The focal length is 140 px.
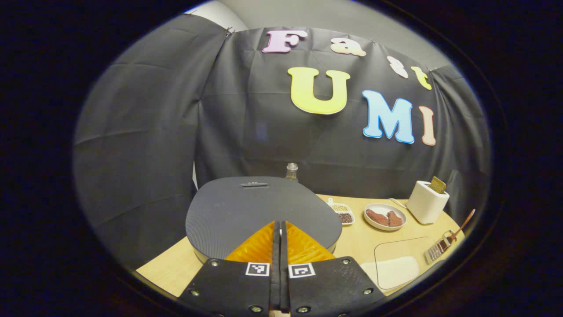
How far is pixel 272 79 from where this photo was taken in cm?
67.5

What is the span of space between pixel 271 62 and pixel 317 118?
19.78 inches

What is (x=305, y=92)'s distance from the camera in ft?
2.17

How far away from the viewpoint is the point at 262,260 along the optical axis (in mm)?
79

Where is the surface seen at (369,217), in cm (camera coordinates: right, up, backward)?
(35.8, -26.5, -44.4)

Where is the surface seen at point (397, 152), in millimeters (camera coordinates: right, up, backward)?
(690, 49, -621)

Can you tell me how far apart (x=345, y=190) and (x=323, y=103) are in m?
0.56

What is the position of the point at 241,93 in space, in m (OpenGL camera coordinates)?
(-0.230, 0.439, -0.707)

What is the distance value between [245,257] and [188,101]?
0.91 metres

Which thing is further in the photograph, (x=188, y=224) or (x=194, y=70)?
(x=194, y=70)

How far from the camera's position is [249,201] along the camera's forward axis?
0.22 metres

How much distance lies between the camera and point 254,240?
0.351ft

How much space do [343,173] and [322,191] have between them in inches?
6.61

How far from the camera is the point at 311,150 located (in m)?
0.72

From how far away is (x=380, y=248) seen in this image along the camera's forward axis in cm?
26.7

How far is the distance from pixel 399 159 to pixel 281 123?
74.5cm

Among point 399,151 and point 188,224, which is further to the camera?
point 399,151

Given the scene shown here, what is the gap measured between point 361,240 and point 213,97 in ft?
3.56

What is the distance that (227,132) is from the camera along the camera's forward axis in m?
0.76

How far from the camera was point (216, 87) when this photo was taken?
0.72 meters
